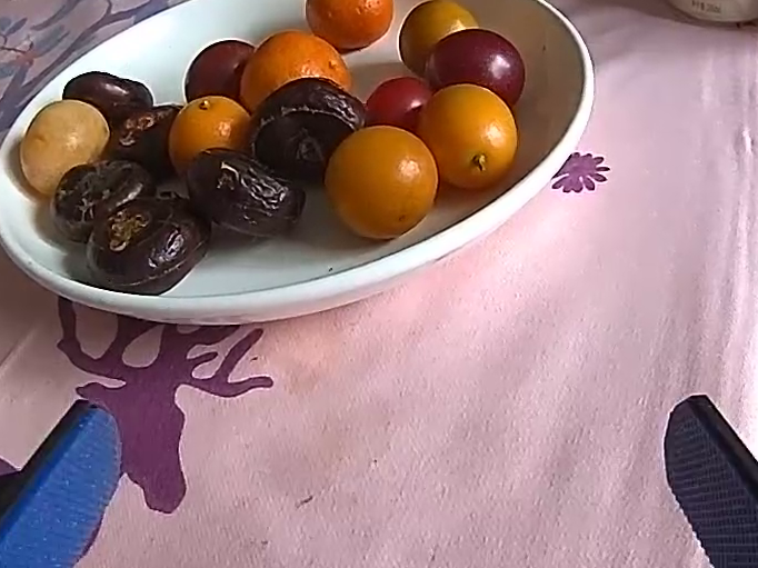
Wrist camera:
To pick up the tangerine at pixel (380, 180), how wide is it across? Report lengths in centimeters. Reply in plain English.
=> The true width of the tangerine at pixel (380, 180) is 3.6 cm.
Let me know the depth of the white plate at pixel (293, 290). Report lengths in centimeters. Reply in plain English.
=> The depth of the white plate at pixel (293, 290) is 18.2 cm.
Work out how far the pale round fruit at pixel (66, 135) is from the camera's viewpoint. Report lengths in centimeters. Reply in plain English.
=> Relative to the camera, the pale round fruit at pixel (66, 135) sits at a depth of 25.4 cm.
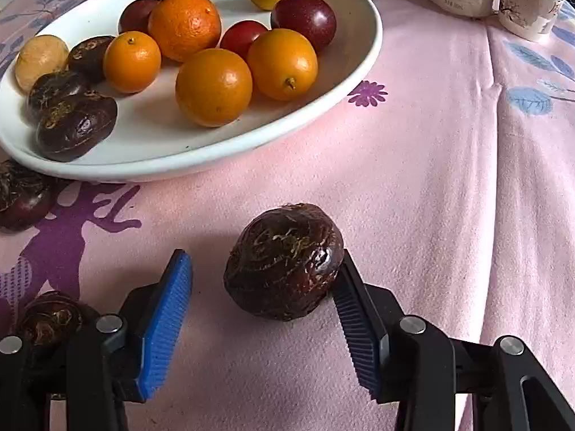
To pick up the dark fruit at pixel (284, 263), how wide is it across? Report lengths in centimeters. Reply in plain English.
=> The true width of the dark fruit at pixel (284, 263) is 3.2 cm.
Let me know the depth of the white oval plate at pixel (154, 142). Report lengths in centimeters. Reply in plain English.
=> The depth of the white oval plate at pixel (154, 142) is 17.1 cm.
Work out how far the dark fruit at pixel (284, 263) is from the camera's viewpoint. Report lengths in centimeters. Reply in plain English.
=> Relative to the camera, the dark fruit at pixel (284, 263) sits at a depth of 9.7 cm.
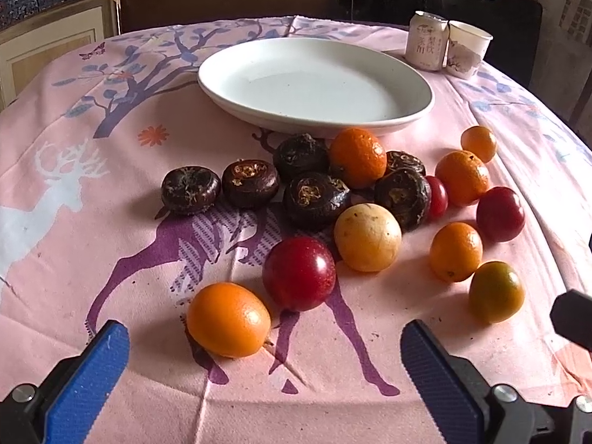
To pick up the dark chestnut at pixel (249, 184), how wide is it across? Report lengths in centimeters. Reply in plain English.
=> The true width of the dark chestnut at pixel (249, 184) is 4.0 cm.
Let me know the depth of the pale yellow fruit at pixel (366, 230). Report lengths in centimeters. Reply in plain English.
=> The depth of the pale yellow fruit at pixel (366, 230) is 18.2 cm.
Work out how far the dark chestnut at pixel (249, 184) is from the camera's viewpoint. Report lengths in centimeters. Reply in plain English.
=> Relative to the camera, the dark chestnut at pixel (249, 184) sits at a depth of 22.5 cm.
